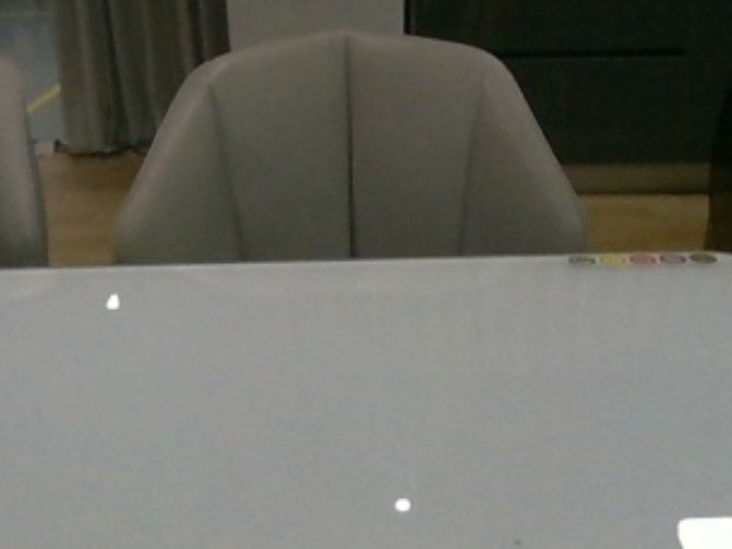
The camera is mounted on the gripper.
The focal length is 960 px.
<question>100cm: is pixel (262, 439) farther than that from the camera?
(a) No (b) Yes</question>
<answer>(a)</answer>
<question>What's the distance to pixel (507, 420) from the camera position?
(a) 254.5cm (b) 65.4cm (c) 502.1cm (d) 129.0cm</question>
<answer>(b)</answer>
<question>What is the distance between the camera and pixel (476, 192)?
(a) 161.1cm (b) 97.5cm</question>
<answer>(b)</answer>
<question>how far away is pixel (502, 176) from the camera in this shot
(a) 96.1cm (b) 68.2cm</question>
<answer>(a)</answer>
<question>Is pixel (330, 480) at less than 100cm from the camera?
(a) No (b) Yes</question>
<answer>(b)</answer>
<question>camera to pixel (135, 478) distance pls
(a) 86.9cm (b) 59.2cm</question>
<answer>(b)</answer>
